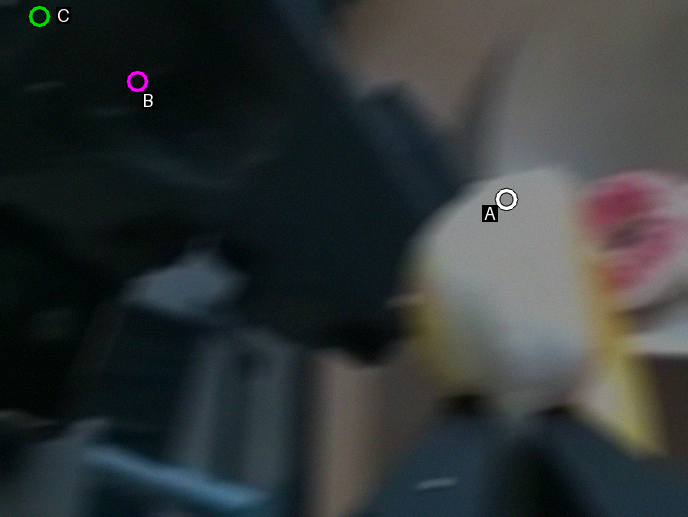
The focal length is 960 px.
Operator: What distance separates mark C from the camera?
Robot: 151 millimeters.
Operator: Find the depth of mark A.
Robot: 121 millimeters.
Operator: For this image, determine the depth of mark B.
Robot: 160 millimeters.
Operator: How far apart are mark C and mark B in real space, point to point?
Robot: 18 millimeters.
